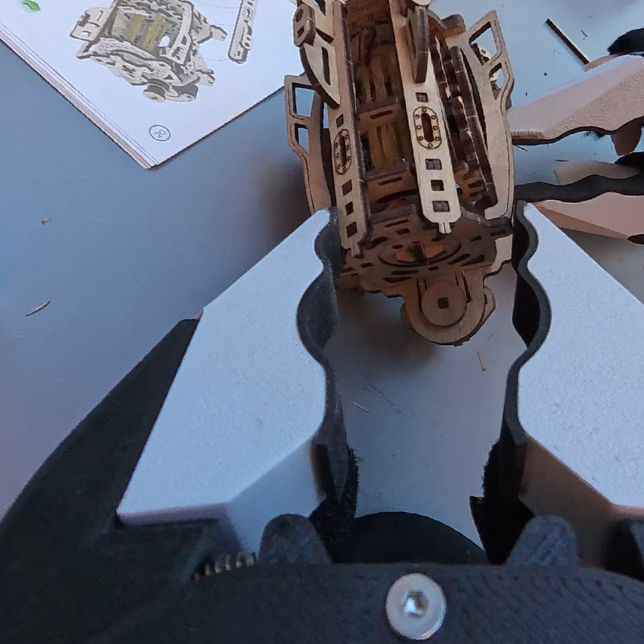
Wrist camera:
[request] What's the length of the vector from the point at (x=574, y=177) to the grey table at (x=25, y=207)?
[reply] 207 mm
[request] what is distance of the grey table at (x=25, y=207) to the camera
[reply] 161 mm
[request] How far from the camera would you say the point at (x=491, y=163) is?
[reply] 134 mm
[request] What is the depth separation between the point at (x=456, y=119) and the point at (x=81, y=314), the farther of the two?
[reply] 24 mm
[request] Which of these is closer to the viewer: the point at (x=42, y=404) or the point at (x=574, y=177)?
[reply] the point at (x=42, y=404)
